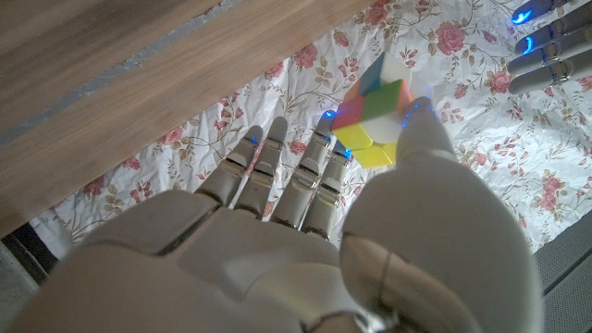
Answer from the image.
- What distance separates the cube @ (375, 125) from the camera?
A. 40 millimeters
B. 23 millimeters
C. 70 millimeters
D. 123 millimeters
- D. 123 millimeters
- distance from camera to the spot at (80, 203)?
A. 476 millimeters
B. 997 millimeters
C. 227 millimeters
- A. 476 millimeters
- Can you tell me which is farther away, the spot at (465, 58) or the spot at (209, 63)?
A. the spot at (465, 58)
B. the spot at (209, 63)
- A. the spot at (465, 58)
